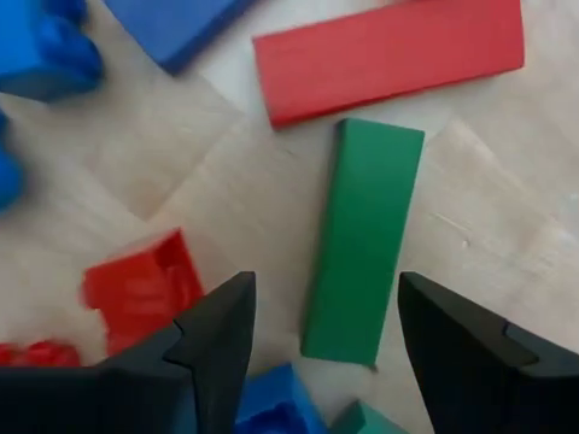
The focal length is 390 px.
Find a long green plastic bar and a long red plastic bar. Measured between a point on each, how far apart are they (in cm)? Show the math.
Long green plastic bar: pixel (362, 241), depth ≈ 12.0 cm
Long red plastic bar: pixel (387, 59), depth ≈ 10.8 cm
Offset in the image plane ≈ 5.1 cm
Depth offset = 12.0 − 10.8 = 1.2 cm
Distance = √(offset in the image plane² + depth offset²) = √(5.1² + 1.2²) = 5.2 cm
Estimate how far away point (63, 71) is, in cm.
10.0
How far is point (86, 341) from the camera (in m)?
0.135
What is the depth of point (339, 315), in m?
0.125
